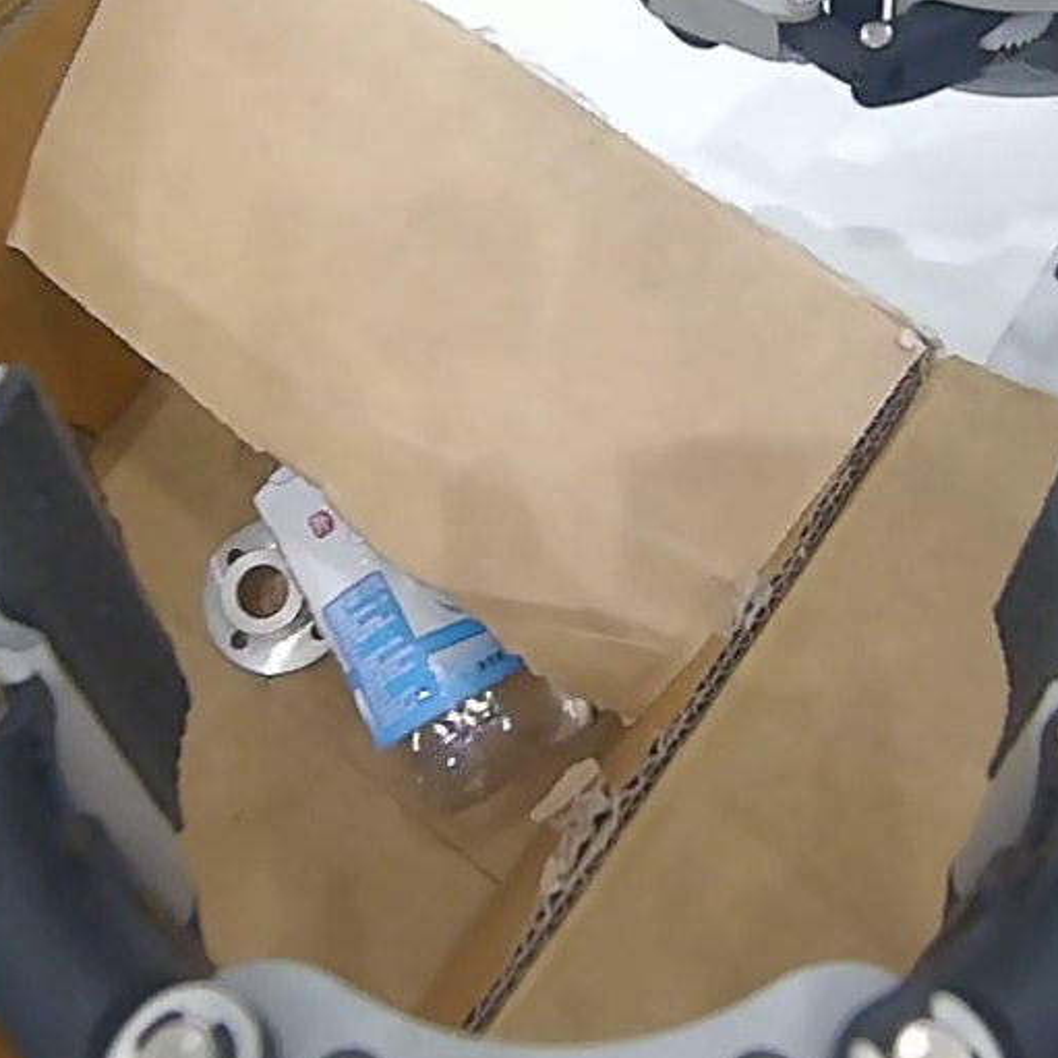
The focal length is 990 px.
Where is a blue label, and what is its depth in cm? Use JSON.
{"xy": [404, 678], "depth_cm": 28.8}
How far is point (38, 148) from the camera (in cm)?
29.1
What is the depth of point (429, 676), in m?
0.287
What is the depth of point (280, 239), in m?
0.266
